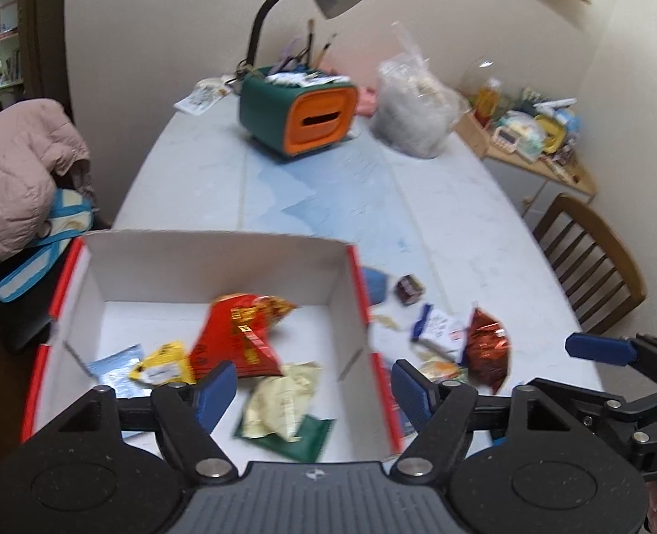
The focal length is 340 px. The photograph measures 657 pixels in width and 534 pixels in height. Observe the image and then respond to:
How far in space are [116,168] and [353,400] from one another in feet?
3.989

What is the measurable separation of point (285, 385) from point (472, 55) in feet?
3.763

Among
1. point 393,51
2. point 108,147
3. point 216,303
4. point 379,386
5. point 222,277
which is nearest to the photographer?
point 379,386

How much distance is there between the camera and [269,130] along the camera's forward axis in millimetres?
556

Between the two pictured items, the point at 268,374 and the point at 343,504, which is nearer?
the point at 343,504

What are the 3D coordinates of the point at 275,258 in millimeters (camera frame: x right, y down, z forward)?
(-53, -8, 342)

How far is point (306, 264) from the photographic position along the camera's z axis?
13.93 inches

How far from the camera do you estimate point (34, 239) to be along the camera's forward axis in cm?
65.4

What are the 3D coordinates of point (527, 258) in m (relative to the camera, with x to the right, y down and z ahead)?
(0.395, -0.021, 0.598)

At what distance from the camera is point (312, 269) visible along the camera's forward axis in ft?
1.180

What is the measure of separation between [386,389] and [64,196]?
98.5 cm

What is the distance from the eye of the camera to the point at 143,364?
0.284m

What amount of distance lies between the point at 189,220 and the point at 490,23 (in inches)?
43.06

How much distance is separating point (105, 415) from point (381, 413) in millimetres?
217

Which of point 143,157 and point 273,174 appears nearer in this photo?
point 273,174

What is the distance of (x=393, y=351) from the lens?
1.294ft

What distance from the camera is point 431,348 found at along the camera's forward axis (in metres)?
0.406

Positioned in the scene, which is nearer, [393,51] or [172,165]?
[172,165]

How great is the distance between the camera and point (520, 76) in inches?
37.67

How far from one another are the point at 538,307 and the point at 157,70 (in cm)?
116.1

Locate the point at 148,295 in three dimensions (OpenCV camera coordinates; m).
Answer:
(-0.202, 0.030, 0.346)

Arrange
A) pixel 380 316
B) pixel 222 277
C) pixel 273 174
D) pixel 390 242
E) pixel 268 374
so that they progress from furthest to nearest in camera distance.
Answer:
pixel 273 174 > pixel 390 242 > pixel 380 316 > pixel 222 277 > pixel 268 374

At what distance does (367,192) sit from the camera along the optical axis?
600 millimetres
